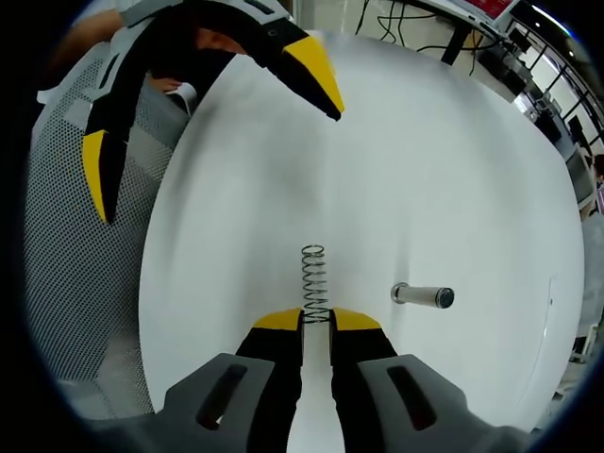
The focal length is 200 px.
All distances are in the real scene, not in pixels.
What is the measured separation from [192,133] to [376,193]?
0.19 metres

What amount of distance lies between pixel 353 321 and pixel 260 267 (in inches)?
3.05

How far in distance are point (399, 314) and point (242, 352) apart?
118 millimetres

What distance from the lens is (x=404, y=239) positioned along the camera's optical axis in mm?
147

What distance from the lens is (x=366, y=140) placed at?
173mm

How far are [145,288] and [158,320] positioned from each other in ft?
0.10

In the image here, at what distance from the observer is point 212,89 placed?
19.6 centimetres

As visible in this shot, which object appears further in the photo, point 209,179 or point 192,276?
point 209,179

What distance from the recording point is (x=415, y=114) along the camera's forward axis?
0.19m

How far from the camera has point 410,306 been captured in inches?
5.22

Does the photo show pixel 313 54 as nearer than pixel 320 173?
Yes

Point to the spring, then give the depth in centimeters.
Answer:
(313, 278), 13.8 centimeters

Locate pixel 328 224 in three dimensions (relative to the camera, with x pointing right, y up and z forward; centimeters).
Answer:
(1.4, -0.1, 14.9)

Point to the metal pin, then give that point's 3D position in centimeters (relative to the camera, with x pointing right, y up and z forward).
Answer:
(424, 296), at (6.5, -4.2, 9.6)

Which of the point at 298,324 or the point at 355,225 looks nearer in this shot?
the point at 298,324

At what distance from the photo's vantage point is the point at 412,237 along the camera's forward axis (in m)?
0.15

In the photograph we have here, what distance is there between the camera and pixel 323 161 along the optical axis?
164 mm

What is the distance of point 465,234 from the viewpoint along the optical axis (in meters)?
0.15

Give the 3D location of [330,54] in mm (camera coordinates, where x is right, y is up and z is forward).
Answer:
(31, 254, 222)
